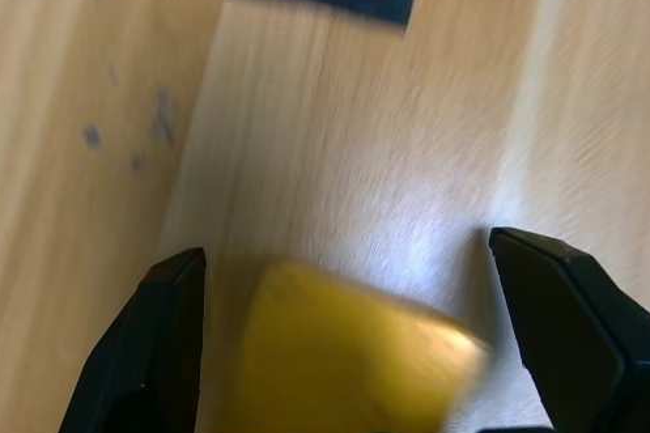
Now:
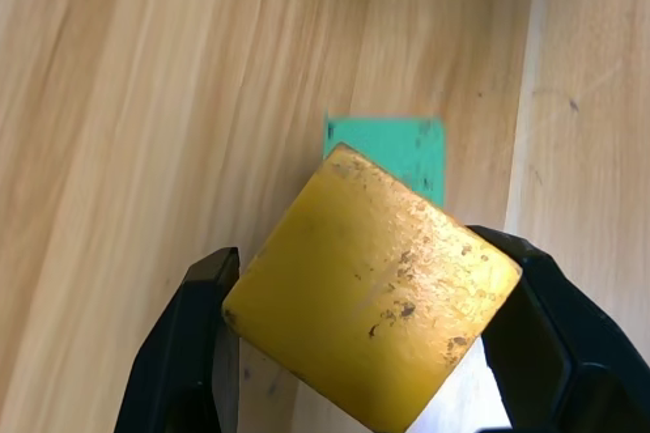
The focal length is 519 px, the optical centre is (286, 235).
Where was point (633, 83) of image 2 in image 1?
out of view
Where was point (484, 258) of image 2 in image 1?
moved
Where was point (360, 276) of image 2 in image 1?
moved
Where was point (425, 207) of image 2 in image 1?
moved
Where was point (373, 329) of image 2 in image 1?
moved
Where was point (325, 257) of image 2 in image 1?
moved
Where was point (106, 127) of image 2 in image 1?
out of view
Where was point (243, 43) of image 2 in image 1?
out of view
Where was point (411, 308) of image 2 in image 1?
moved
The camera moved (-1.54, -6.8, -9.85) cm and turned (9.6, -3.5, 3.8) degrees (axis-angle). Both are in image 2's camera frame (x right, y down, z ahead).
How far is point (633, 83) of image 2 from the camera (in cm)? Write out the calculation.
Match in image 1: out of view, so can't triangulate
Depth by eye ≈ 24.4 cm
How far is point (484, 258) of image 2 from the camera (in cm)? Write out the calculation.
Match in image 1: it moved, so can't triangulate
Depth by eye ≈ 9.0 cm
